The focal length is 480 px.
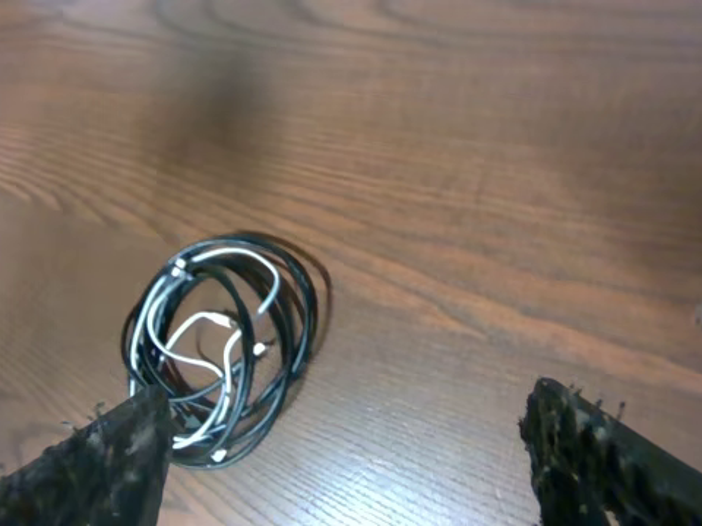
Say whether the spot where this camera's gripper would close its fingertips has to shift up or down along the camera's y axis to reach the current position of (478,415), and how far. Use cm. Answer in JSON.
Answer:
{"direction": "down", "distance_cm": 5.5}

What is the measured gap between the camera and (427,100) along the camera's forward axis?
13.73 inches

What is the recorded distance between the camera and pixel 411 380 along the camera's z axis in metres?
0.300

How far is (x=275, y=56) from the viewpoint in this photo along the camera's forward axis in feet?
1.389

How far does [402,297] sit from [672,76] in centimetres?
21.0

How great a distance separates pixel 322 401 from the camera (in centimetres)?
32.0

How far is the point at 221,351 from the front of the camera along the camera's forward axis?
0.364 metres

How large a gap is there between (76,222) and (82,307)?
0.095 metres

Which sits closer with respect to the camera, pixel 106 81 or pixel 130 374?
pixel 130 374

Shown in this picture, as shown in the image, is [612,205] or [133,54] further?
[133,54]

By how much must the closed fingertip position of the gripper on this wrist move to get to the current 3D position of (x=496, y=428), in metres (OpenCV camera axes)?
(0.086, 0.061, 0.178)

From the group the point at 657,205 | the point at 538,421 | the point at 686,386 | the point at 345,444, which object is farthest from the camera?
the point at 345,444

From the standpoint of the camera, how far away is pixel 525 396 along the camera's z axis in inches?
10.70

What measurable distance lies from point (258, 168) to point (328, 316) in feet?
0.479

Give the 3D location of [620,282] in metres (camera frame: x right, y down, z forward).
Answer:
(0.151, 0.011, 0.268)

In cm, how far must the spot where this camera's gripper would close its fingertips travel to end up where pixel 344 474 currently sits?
22.9

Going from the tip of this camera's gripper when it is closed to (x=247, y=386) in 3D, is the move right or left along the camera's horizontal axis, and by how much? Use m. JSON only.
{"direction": "left", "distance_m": 0.064}

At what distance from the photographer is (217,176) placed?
41.3 cm

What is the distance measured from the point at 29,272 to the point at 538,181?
1.627ft

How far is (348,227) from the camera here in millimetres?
347

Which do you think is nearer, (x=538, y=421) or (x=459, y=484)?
(x=538, y=421)

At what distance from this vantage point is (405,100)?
0.356m

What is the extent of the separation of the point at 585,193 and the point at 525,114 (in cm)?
6.8

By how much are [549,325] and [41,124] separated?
59.1 centimetres

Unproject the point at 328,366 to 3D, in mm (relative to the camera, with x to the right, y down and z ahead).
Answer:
(-16, 71, 325)

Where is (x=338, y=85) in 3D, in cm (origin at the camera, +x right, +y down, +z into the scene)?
(-1.0, -14.5, 38.6)

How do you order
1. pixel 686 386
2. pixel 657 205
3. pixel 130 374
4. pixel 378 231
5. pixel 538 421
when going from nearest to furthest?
1. pixel 538 421
2. pixel 686 386
3. pixel 657 205
4. pixel 378 231
5. pixel 130 374
